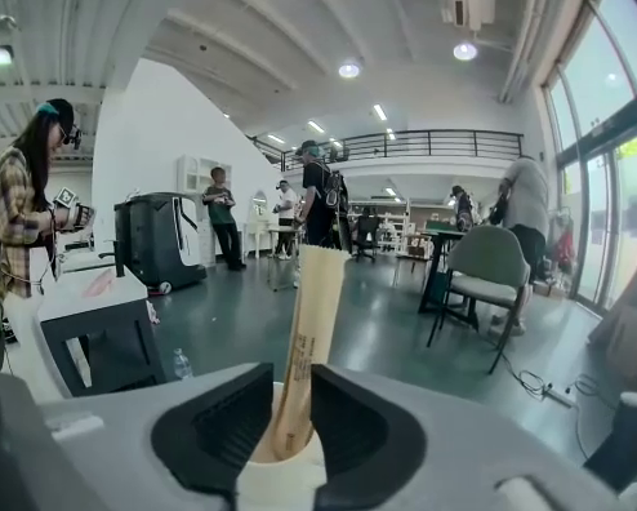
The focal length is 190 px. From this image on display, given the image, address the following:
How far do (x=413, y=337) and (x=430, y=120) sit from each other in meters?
6.186

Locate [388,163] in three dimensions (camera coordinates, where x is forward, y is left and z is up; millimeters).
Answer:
(5310, -2058, 2649)

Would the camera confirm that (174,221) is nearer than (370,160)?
Yes

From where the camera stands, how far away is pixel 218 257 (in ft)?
11.666

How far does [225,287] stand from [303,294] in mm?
2236

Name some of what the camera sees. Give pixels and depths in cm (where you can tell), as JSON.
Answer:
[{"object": "toothbrush", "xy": [308, 321], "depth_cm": 11.7}, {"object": "cup", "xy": [279, 479]}]

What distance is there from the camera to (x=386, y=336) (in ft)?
4.237

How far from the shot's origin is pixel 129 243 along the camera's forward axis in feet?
5.063

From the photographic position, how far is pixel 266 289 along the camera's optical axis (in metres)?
2.085

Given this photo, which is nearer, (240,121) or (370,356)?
(370,356)

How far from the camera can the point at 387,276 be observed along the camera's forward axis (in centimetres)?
299.7

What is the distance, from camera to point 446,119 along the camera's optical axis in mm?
4451

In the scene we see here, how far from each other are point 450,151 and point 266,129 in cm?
627.6

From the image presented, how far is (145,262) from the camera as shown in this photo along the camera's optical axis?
1502 mm

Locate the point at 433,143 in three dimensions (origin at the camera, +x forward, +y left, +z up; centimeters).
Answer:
(476.6, -326.7, 310.0)

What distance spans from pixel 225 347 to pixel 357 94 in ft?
25.141

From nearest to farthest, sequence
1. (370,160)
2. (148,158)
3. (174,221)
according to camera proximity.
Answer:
(174,221), (148,158), (370,160)

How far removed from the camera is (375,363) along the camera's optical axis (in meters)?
1.002
